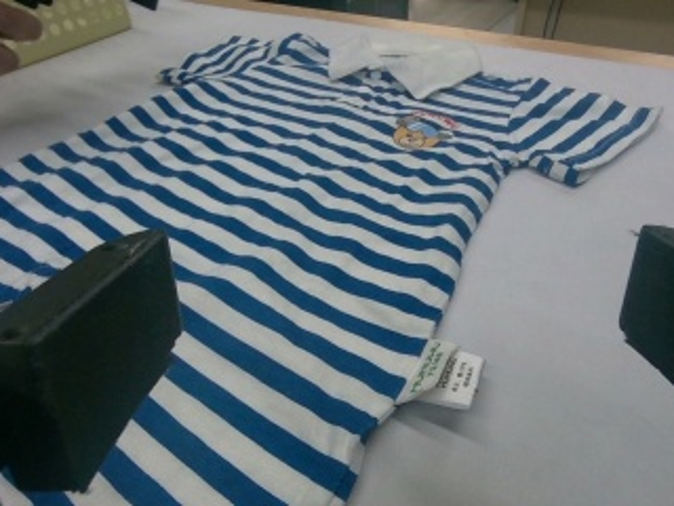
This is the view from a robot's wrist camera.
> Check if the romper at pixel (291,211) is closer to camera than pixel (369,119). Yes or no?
yes
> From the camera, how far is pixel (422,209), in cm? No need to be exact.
approximately 25 cm
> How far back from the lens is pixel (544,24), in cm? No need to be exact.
approximately 139 cm
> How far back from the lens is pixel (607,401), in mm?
approximately 155 mm
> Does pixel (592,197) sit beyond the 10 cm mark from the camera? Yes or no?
yes
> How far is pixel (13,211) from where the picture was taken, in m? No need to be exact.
approximately 0.27 m
